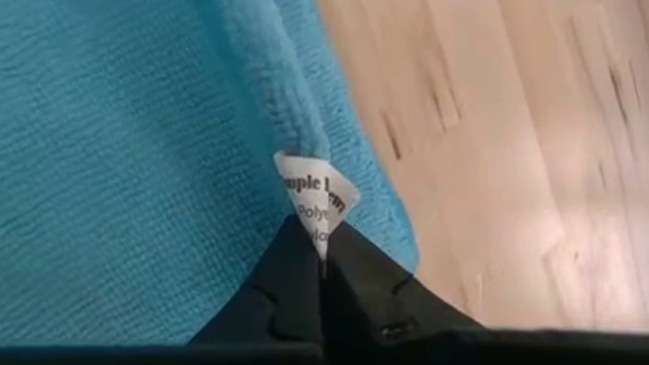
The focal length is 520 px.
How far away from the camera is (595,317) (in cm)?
26.1

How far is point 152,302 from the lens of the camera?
0.123 meters

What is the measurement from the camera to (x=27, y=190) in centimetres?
10.5

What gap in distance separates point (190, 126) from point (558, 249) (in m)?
0.181

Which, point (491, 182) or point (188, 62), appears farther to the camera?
point (491, 182)

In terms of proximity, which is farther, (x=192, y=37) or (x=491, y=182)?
(x=491, y=182)

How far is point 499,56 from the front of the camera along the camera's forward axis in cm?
21.7

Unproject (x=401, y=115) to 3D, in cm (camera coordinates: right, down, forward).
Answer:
(2.5, -2.3, 18.1)

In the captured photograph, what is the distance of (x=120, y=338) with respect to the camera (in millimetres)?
118

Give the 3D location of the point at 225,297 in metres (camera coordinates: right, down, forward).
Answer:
(-0.026, 0.030, 0.134)

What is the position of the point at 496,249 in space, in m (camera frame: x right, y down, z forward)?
(0.066, 0.026, 0.214)

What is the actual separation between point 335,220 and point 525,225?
5.82 inches

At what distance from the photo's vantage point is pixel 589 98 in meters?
0.263

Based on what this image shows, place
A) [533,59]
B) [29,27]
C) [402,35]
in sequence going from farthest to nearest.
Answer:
[533,59]
[402,35]
[29,27]

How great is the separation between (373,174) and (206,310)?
0.221 feet

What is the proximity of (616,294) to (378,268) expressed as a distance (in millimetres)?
236

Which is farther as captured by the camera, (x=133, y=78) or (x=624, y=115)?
(x=624, y=115)

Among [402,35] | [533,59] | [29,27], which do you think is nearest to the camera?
[29,27]

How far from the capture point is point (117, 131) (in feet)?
0.384

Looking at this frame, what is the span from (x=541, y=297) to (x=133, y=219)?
0.592 feet

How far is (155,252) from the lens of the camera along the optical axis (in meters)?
0.123

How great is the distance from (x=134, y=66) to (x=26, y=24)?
2.6cm

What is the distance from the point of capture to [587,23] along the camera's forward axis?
26.4 cm
